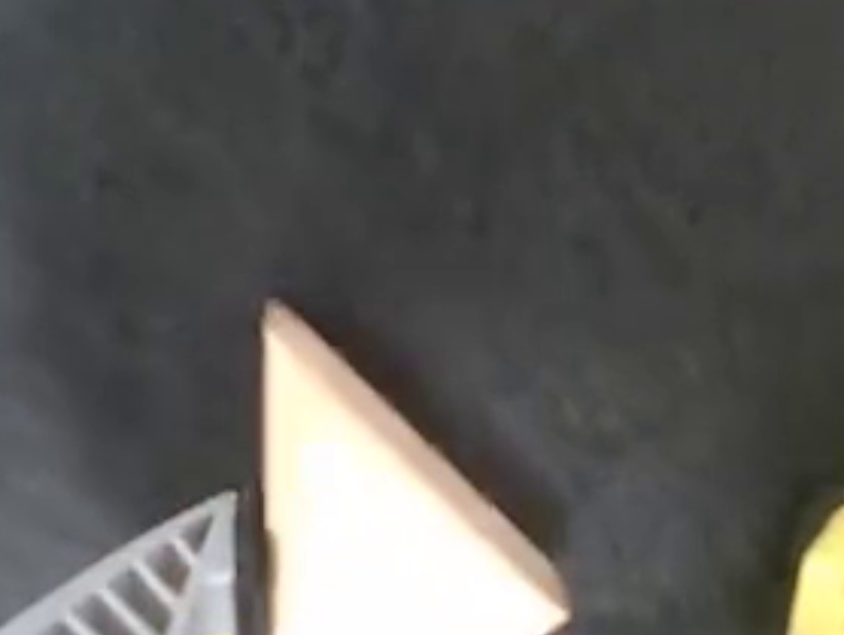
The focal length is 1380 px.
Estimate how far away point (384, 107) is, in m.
0.10
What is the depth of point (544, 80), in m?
0.10
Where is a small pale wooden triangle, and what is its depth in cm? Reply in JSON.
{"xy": [396, 578], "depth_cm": 11.1}
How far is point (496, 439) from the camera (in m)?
0.12
